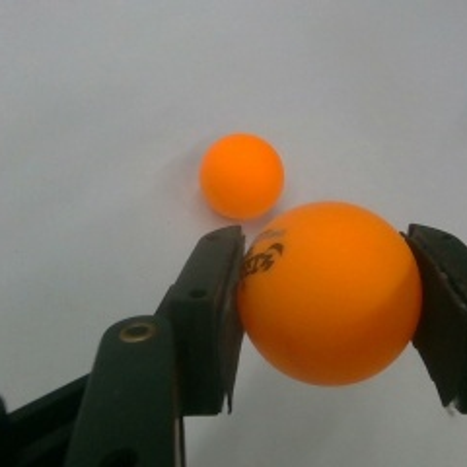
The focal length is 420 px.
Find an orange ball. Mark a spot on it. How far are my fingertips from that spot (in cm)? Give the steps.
Where the fingertips would meet: pixel (320, 261), depth ~ 11.4 cm
Orange ball: pixel (331, 281), depth ~ 6.8 cm
Ahead = object depth - fingertip depth = 6.8 - 11.4 = -4.6 cm
Right of the fingertips ~ -0.2 cm
Down from the fingertips ~ 0.0 cm
Distance = sqrt(ahead**2 + right**2 + down**2) = sqrt((-4.6)**2 + (-0.2)**2 + 0.0**2) = 4.6 cm
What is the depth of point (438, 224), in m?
0.25
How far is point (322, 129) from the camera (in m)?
0.26
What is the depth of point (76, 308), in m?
0.17
